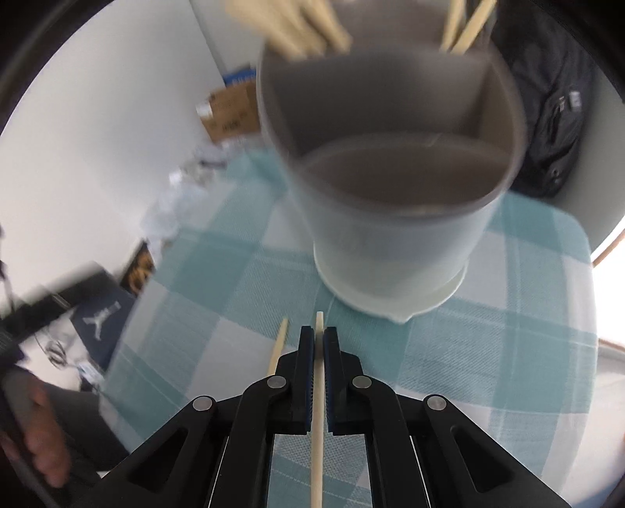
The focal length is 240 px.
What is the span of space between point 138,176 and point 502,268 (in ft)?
3.641

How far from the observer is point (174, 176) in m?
0.826

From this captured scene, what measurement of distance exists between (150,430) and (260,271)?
18.9 cm

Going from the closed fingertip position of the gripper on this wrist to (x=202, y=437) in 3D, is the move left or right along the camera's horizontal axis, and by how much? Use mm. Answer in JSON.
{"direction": "left", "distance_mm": 34}

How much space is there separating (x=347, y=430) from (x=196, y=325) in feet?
0.564

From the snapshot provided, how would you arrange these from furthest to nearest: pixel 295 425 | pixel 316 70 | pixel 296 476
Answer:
pixel 296 476 → pixel 316 70 → pixel 295 425

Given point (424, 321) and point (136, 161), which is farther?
point (136, 161)

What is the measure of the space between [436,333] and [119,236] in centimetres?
105.3

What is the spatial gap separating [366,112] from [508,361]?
0.631 ft

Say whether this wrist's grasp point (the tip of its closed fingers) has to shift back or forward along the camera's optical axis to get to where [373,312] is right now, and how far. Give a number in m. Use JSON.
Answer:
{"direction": "forward", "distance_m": 0.033}

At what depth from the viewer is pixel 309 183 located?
8.5cm

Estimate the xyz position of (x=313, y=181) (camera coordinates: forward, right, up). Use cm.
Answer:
(8.5, -0.2, 3.3)

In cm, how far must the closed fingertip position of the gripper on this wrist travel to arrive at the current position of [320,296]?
5.7

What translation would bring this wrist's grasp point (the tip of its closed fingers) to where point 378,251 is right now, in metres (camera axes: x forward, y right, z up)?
(-0.025, 0.025, 0.045)

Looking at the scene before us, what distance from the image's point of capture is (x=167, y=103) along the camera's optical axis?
684 mm

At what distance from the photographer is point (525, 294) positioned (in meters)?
0.149

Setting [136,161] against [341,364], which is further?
[136,161]

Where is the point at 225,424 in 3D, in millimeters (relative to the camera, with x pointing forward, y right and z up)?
(62, -30, -49)

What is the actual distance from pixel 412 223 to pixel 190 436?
101mm

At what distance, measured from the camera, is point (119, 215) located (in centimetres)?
68.1

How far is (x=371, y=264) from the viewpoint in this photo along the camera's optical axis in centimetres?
11.7

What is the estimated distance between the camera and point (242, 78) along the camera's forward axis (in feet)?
2.843

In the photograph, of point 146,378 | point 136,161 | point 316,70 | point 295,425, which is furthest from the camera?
point 136,161

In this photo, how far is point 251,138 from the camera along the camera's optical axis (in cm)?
90.5

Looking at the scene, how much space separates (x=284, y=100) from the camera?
0.099 m

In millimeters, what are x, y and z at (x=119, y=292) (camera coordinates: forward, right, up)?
(602, -673, -72)
